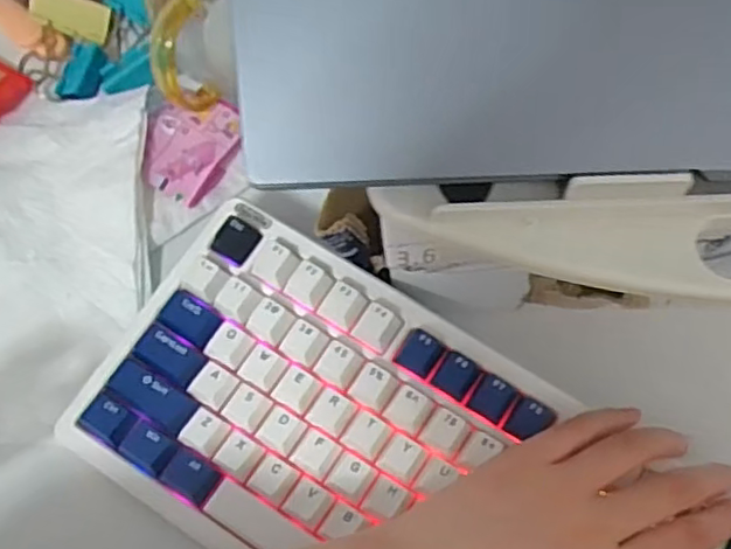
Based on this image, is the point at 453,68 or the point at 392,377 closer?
the point at 453,68

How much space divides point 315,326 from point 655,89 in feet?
0.561

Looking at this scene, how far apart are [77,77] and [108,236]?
0.350 feet

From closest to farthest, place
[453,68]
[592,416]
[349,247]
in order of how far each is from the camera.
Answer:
[453,68], [592,416], [349,247]

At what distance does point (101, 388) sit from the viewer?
1.110ft

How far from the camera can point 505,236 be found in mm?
217

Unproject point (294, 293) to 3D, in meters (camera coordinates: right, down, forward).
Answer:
(-0.031, 0.010, 0.337)

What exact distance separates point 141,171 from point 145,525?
18.8 cm

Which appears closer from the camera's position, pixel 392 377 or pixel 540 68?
pixel 540 68

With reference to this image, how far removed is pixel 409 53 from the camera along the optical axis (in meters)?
0.239

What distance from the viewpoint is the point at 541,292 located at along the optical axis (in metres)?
0.353

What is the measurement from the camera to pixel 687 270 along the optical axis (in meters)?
0.214

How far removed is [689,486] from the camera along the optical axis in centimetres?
26.6

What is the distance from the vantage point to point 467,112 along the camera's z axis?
251 millimetres

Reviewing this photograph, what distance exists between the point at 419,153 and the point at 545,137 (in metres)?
0.052

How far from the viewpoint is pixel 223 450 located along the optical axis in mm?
317

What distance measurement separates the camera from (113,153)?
0.396 metres

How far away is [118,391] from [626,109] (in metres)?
0.247

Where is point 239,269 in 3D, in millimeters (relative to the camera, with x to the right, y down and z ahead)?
(-58, -1, 353)

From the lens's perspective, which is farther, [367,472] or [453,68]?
[367,472]

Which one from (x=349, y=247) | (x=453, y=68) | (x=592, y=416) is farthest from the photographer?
(x=349, y=247)

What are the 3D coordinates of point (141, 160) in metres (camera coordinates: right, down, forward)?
(-0.113, -0.056, 0.393)

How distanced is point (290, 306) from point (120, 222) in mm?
106
